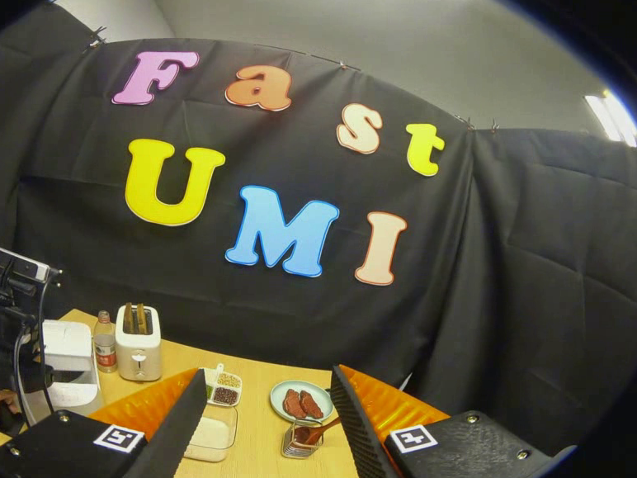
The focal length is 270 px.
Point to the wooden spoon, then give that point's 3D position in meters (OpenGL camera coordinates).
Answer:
(314, 434), at (0.017, -0.476, -0.426)

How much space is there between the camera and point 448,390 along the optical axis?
2.529 ft

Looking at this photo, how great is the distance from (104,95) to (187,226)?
2.296 ft

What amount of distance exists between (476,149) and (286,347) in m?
1.36

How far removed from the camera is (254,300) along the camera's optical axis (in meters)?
0.88

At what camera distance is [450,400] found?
74.0cm

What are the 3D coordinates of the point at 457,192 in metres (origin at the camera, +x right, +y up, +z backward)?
(0.647, 0.249, -1.082)

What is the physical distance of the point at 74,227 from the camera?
62.7cm

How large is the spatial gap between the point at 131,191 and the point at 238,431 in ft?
2.86

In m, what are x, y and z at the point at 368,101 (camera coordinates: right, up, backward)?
(0.233, 0.644, -0.951)

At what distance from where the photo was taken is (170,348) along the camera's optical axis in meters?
0.69

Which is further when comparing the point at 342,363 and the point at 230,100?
the point at 342,363

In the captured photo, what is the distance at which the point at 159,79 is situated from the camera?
655mm

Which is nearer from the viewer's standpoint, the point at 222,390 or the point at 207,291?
the point at 222,390

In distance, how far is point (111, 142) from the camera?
0.64 metres

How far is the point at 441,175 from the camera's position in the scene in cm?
107.9

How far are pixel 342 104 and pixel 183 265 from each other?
2.958 feet

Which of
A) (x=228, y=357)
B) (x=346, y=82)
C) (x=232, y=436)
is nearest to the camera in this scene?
(x=232, y=436)
